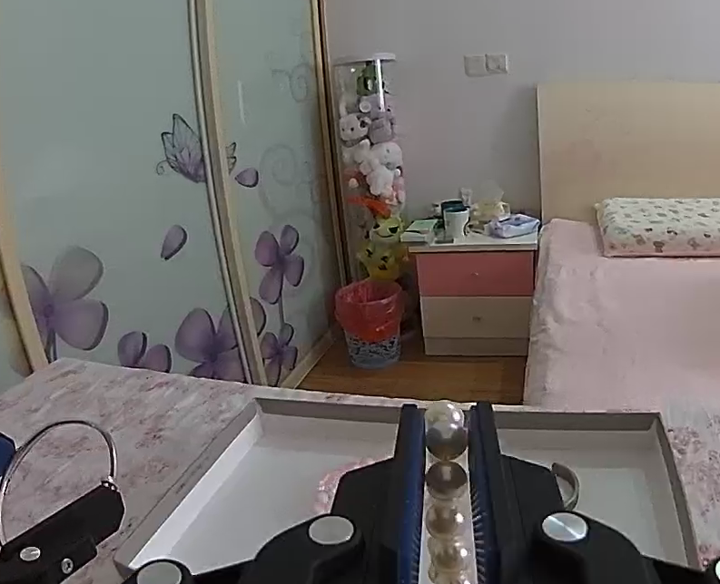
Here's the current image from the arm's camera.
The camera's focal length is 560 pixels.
<question>Now determine: the spot at [412, 121] or the spot at [241, 137], which is farther from the camera?
1: the spot at [241, 137]
2: the spot at [412, 121]</question>
<answer>2</answer>
<question>How far away from the viewer does the spot at [691, 152] sit?
1: 0.99 m
2: 1.83 m</question>
<answer>2</answer>
<question>Please give distance of the spot at [344, 132] from the spot at [691, 152].
1: 0.93 m
2: 0.63 m
3: 1.36 m
4: 0.43 m</question>
<answer>3</answer>
<question>What's the camera depth reading for the spot at [344, 132]?
1: 7.15 m
2: 3.92 m
3: 1.18 m
4: 2.15 m</question>
<answer>4</answer>
